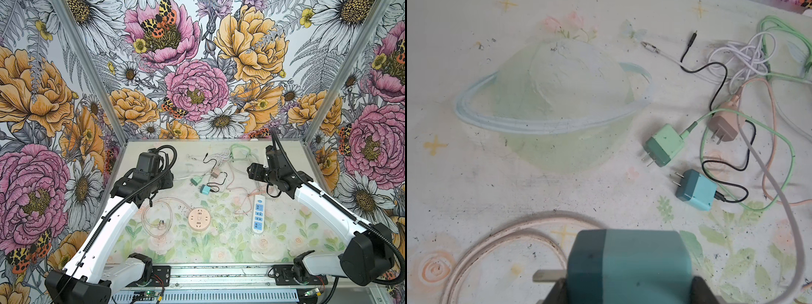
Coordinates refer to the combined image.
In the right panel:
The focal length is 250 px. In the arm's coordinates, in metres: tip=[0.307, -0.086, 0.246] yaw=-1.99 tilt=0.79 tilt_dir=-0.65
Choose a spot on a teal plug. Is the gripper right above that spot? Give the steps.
Teal plug: at (626, 299)
Where the gripper would land: (628, 296)
Gap right in the picture ~ -0.004 m
Gap up in the picture ~ 0.002 m
Picture right, in the arm's axes = (cos(yaw), sin(yaw)) = (cos(-1.99), sin(-1.99)) = (-0.407, -0.913)
Picture up, in the arm's axes = (-sin(yaw), cos(yaw)) = (0.913, -0.407)
Move = gap right * picture right + gap up * picture up = -0.004 * (-0.407, -0.913) + 0.002 * (0.913, -0.407) = (0.003, 0.003) m
New position = tip + move = (0.307, -0.086) + (0.003, 0.003) = (0.310, -0.083) m
Distance to move = sqrt(0.003**2 + 0.003**2) = 0.004 m
Lined up (within 0.02 m)? 0.004 < 0.02, so yes
